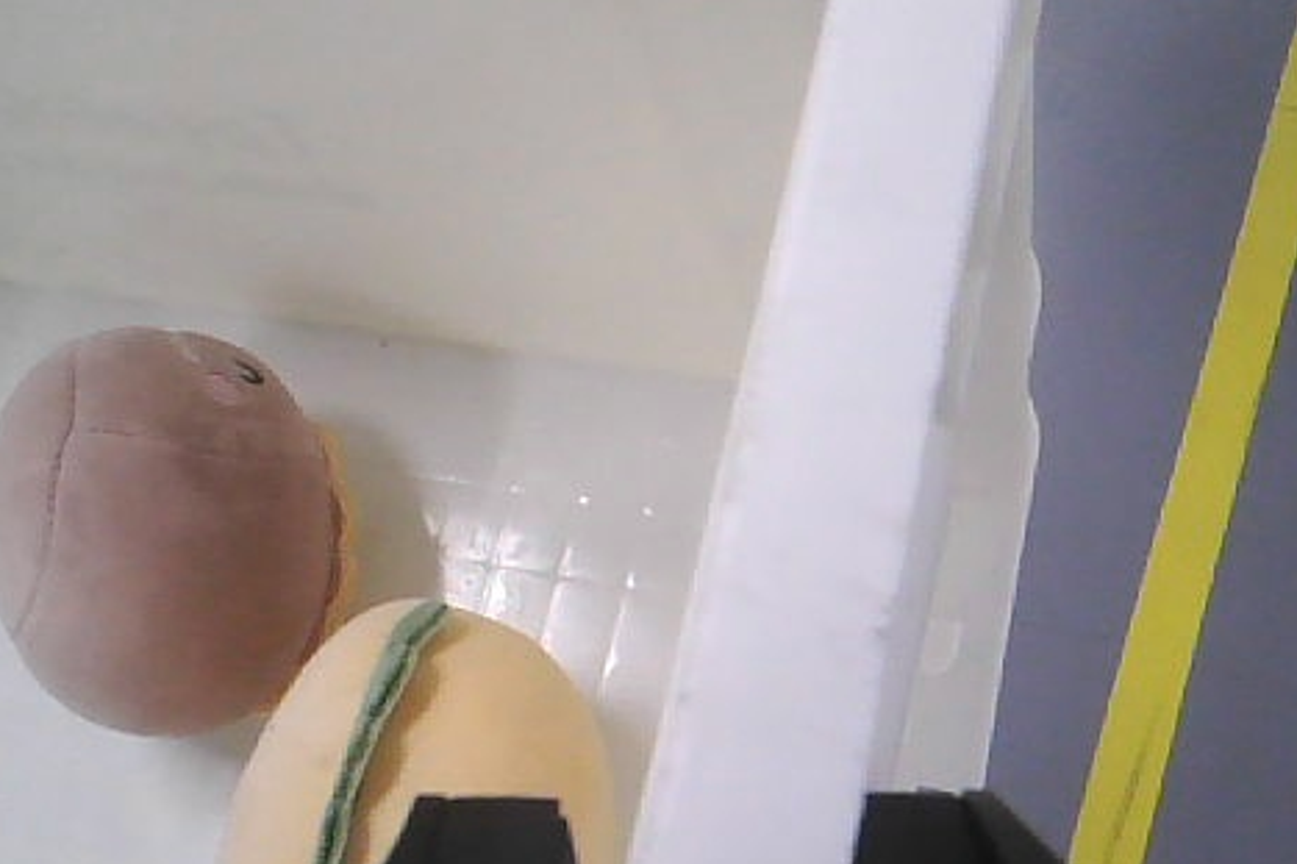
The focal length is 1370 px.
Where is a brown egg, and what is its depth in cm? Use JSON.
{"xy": [156, 501], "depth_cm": 29.3}
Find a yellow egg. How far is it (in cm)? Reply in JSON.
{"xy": [490, 720], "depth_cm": 27.1}
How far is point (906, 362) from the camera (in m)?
0.108
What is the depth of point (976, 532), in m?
0.188
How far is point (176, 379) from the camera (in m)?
0.308
